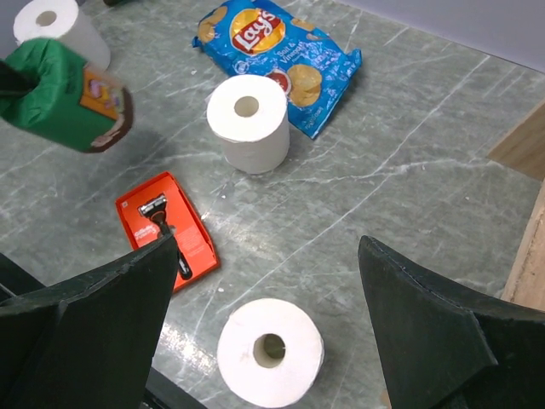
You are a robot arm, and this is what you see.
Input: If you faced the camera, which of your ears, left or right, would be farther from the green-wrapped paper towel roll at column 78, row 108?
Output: left
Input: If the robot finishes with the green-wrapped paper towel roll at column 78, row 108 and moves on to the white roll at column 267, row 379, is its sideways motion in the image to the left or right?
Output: right
